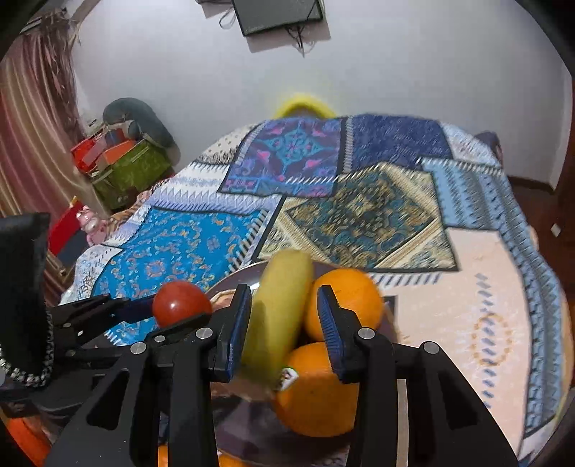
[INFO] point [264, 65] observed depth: 0.89 m.
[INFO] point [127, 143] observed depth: 1.09 m.
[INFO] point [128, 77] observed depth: 0.95 m.
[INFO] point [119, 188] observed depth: 1.11 m.
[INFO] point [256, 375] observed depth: 0.11 m.
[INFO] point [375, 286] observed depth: 0.15 m.
